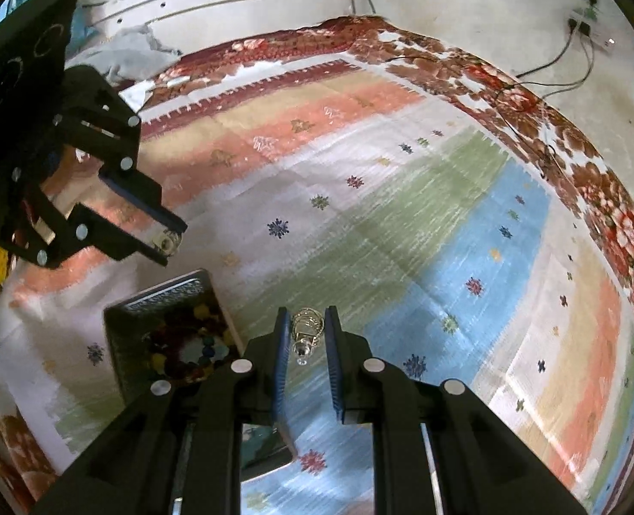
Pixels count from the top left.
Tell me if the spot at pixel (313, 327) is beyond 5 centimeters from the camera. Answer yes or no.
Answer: Yes.
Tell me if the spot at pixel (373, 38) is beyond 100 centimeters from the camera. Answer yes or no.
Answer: No.
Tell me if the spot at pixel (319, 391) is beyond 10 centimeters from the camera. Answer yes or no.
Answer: Yes.
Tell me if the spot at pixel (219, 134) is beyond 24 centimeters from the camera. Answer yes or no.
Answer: Yes.
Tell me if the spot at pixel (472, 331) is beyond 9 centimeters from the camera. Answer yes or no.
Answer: Yes.
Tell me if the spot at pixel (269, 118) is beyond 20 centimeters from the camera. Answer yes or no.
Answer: Yes.
